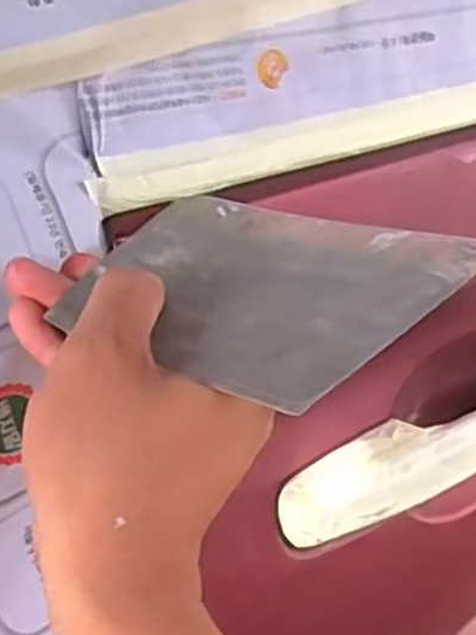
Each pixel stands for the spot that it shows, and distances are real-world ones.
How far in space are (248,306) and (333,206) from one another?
0.131 m

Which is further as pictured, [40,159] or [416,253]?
[40,159]

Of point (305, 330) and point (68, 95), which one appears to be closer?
point (305, 330)

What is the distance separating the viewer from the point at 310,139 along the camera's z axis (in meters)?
0.376

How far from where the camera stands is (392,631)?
471mm

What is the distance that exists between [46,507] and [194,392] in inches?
2.09

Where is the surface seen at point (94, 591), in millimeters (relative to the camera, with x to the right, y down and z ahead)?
(-39, 74, 216)

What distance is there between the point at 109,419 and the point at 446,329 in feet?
0.865

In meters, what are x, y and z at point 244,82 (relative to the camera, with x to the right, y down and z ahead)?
(0.003, -0.102, 0.355)

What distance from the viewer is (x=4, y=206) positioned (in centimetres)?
31.3

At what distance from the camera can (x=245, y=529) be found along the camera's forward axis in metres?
0.405

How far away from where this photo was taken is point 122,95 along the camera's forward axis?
1.089 ft

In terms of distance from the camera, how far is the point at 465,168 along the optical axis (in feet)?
1.383

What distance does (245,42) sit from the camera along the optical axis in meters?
0.349

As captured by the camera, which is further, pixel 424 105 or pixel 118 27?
pixel 424 105

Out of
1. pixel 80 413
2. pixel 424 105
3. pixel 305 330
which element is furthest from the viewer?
pixel 424 105

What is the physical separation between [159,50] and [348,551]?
0.281m

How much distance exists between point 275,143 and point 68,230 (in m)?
0.104

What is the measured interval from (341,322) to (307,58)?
0.163 meters

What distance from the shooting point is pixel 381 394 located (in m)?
0.438

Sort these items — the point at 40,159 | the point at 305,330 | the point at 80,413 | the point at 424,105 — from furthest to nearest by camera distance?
the point at 424,105
the point at 40,159
the point at 305,330
the point at 80,413

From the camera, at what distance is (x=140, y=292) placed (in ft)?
0.861

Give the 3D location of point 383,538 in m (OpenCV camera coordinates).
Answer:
(0.085, 0.128, 0.459)
